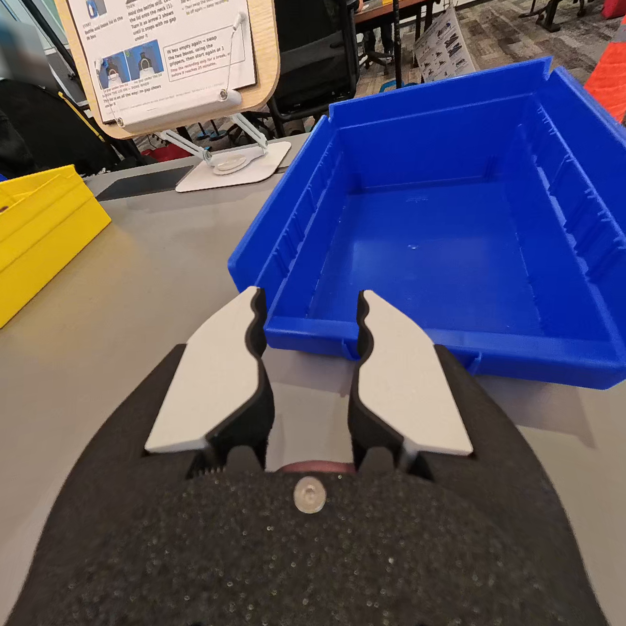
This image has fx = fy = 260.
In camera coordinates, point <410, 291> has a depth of 24.2 cm.
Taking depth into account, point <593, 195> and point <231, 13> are 45.6 cm apart.
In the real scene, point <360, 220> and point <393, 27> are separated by 414.9 cm, point to point.
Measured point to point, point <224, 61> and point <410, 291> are 40.4 cm apart.
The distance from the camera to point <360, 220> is 32.6 cm.
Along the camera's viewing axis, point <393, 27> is 295.8 cm out.
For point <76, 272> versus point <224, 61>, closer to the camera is point <224, 61>.
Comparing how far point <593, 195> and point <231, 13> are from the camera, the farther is point <231, 13>.
